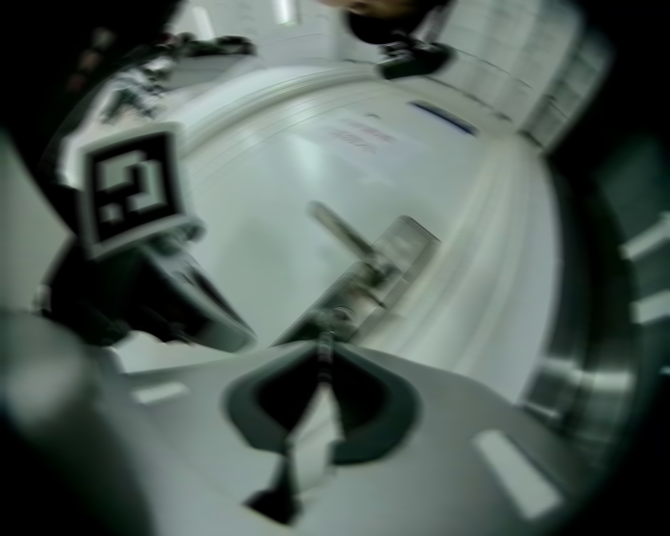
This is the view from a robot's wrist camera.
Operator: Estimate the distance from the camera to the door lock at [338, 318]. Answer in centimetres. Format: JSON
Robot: {"result_cm": 20.2}
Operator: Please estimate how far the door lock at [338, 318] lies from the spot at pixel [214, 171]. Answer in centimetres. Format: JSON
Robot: {"result_cm": 51.2}
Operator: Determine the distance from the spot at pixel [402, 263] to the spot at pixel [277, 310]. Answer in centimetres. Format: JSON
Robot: {"result_cm": 20.0}
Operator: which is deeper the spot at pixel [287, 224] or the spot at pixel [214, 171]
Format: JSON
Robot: {"result": "spot at pixel [214, 171]"}
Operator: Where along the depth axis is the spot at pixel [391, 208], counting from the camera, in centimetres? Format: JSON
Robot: {"result_cm": 27.3}
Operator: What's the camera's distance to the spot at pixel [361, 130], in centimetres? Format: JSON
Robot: {"result_cm": 37.3}
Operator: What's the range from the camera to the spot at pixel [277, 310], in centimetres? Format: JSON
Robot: {"result_cm": 22.0}
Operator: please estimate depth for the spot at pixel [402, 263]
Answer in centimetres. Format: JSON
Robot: {"result_cm": 23.1}
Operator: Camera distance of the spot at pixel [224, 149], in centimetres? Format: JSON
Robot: {"result_cm": 39.1}
